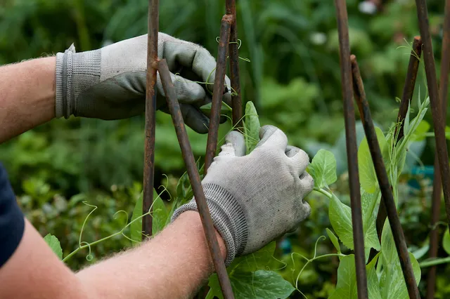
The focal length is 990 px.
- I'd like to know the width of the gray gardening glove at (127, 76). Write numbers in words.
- Ten centimetres.
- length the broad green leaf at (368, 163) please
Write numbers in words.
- Seven centimetres.
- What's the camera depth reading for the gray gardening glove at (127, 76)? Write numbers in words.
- One hundred twenty-six centimetres.
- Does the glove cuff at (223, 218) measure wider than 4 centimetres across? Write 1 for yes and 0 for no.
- 1
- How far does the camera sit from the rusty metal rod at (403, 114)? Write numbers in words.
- One hundred sixteen centimetres.
